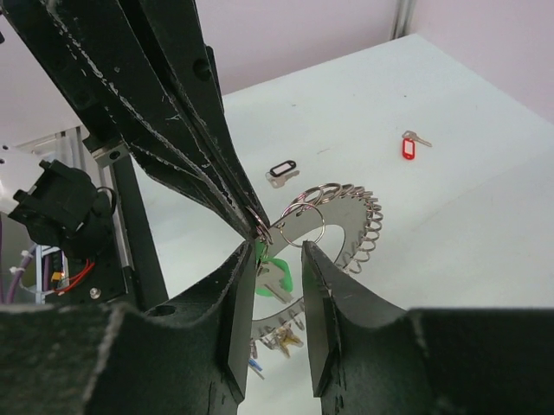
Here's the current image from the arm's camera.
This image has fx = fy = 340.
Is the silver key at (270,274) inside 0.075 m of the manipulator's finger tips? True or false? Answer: true
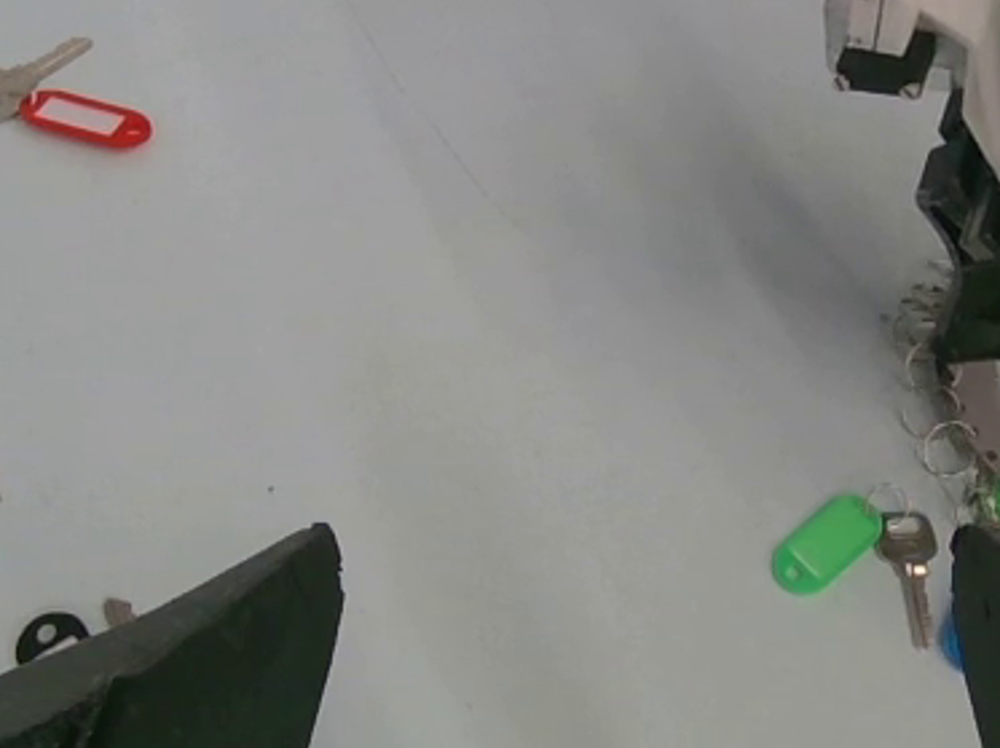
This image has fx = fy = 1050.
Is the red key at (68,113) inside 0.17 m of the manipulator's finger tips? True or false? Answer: false
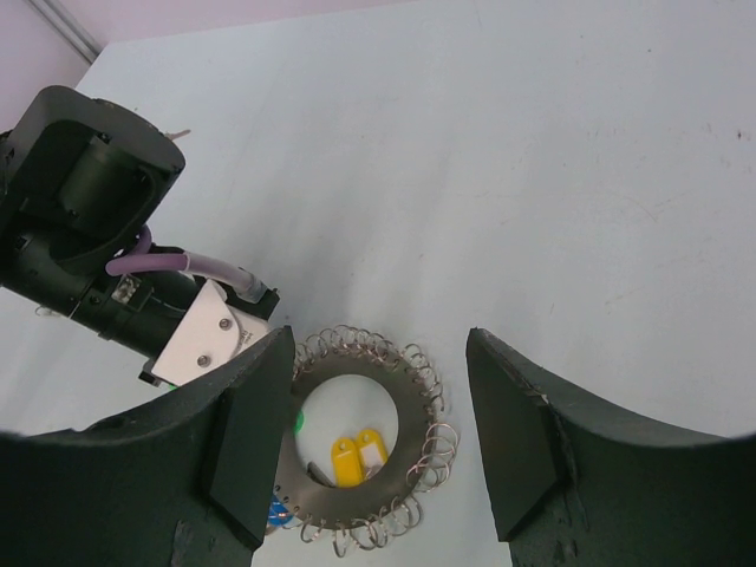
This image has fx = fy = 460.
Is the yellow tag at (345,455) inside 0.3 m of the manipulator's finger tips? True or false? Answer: true
